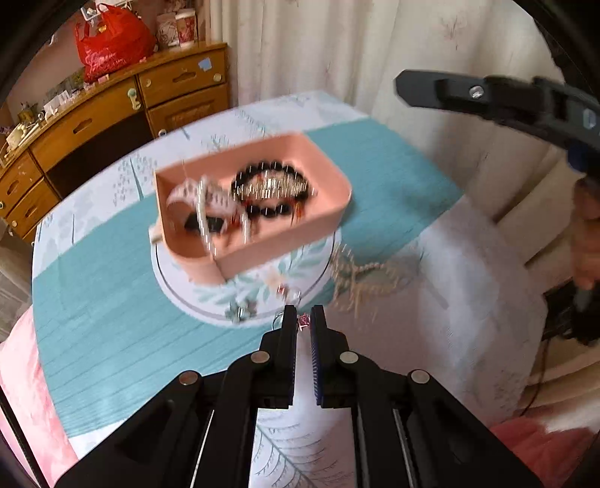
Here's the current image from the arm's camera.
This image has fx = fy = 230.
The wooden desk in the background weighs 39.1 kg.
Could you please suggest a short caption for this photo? Gripper reaching toward small trinkets
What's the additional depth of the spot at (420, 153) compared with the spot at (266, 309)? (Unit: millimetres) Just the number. 150
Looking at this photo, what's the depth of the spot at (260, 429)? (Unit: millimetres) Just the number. 144
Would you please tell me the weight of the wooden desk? 39.1 kg
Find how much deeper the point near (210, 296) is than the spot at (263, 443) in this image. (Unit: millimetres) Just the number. 57
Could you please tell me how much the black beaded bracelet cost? I'm sorry, but the bracelet's price can't be told from the photo.
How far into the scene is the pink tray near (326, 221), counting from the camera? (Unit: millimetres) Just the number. 207
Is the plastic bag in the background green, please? No, it's red.
